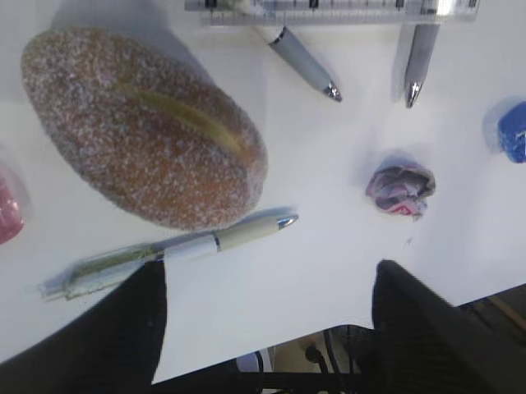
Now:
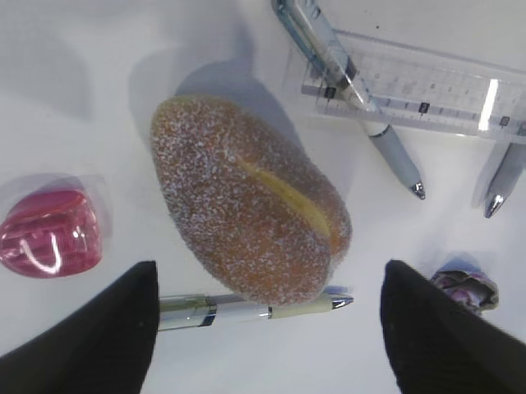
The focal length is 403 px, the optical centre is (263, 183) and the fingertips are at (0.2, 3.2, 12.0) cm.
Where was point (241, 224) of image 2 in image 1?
[132, 149]
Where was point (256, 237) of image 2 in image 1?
[153, 159]
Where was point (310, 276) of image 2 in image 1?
[225, 190]
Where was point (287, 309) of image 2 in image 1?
[232, 238]
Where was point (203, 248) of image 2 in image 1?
[104, 183]
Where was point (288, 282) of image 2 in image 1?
[203, 200]
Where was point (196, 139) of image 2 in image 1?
[66, 71]
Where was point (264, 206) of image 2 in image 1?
[152, 126]
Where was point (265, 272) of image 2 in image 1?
[174, 194]
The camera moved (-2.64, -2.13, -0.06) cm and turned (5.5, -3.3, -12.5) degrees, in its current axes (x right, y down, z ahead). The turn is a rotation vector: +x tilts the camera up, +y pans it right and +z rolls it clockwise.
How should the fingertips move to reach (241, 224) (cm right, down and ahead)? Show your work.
Match in image 1: (132, 149)
Lens distortion: small
With the camera's turn undone = (132, 149) rotated by (-5.5, 3.3, 12.5) degrees = (164, 163)
Shift in x = 164 - 241 = -77 px
Pixels from centre = 164 - 263 = -99 px
Depth = (focal length * move right - pixels from centre * move ahead) / shift = (403 * (-2.64) - (-99) * (-0.06)) / (-77) = (-1063.92 - 5.94) / (-77) = -1069.86 / (-77) = 13.9 cm
Right of the camera = (x - centre x) * depth / focal length = (241 - 263) * 13.9 / 403 = -0.8 cm
Down from the camera = (y - centre y) * depth / focal length = (224 - 183) * 13.9 / 403 = 1.4 cm
From the fingertips = (right, down, depth) - fingertips = (-0.8, 1.4, 13.9) - (0.2, 3.2, 12.0) = (-1.0, -1.8, 1.9) cm
Between the fingers? no
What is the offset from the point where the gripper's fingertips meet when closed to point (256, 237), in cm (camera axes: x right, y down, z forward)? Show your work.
Match in image 1: (153, 159)
Lens distortion: small
With the camera's turn undone = (153, 159) rotated by (-5.5, 3.3, 12.5) degrees = (181, 177)
Shift in x = 181 - 256 = -75 px
Pixels from centre = 181 - 263 = -82 px
Depth = (focal length * move right - pixels from centre * move ahead) / shift = (403 * (-2.64) - (-82) * (-0.06)) / (-75) = (-1063.92 - 4.92) / (-75) = -1068.84 / (-75) = 14.3 cm
Right of the camera = (x - centre x) * depth / focal length = (256 - 263) * 14.3 / 403 = -0.2 cm
Down from the camera = (y - centre y) * depth / focal length = (237 - 183) * 14.3 / 403 = 1.9 cm
From the fingertips = (right, down, depth) - fingertips = (-0.2, 1.9, 14.3) - (0.2, 3.2, 12.0) = (-0.4, -1.3, 2.3) cm
Between the fingers? no
